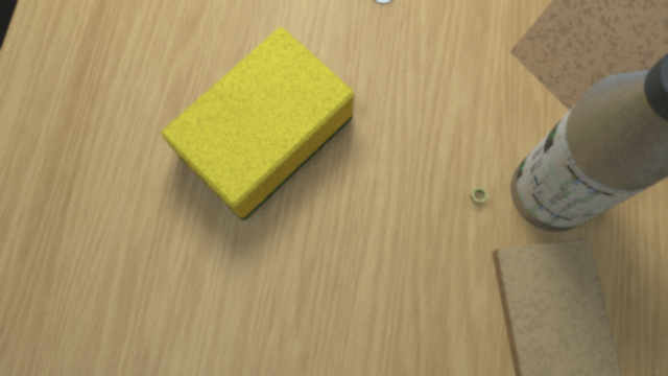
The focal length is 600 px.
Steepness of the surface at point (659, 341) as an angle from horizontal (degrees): 0 deg
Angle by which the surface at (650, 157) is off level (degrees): 67 deg
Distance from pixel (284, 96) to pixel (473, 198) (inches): 5.4in
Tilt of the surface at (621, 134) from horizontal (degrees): 67 deg
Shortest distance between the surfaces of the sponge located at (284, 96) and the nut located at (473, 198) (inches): 3.6in
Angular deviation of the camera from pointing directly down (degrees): 16 deg
